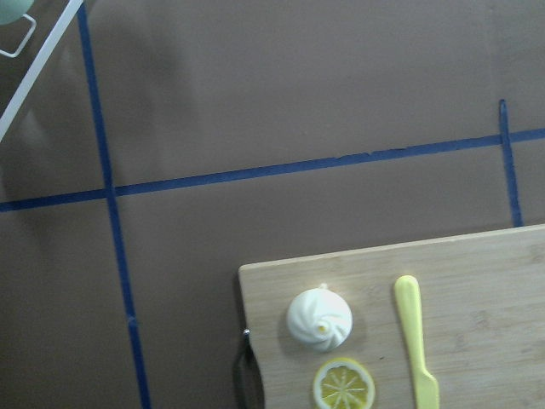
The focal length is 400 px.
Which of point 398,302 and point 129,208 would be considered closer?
point 398,302

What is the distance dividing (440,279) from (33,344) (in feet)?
1.39

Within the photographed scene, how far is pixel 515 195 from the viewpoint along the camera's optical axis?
1.291 feet

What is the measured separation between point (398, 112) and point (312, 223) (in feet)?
0.47

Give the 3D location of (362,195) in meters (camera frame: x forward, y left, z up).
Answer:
(0.400, -0.090, 0.011)

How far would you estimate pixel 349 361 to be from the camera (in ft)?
1.27

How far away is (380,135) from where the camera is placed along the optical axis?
1.307 ft

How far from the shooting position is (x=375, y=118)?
398mm

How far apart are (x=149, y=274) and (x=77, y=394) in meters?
0.15

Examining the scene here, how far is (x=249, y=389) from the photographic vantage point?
40.9cm

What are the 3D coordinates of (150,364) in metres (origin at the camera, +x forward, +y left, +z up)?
(0.413, 0.128, -0.164)

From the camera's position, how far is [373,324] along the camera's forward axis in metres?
0.39

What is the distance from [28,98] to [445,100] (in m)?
0.43

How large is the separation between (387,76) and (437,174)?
4.34 inches

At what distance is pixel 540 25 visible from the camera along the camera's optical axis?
1.277ft

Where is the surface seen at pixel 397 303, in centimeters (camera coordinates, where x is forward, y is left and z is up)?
(38.4, -12.0, -9.4)

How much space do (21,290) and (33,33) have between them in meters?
0.27

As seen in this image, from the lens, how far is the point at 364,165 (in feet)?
1.31

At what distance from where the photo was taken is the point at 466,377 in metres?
0.39

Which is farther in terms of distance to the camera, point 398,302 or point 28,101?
point 28,101

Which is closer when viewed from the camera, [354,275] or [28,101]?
[354,275]
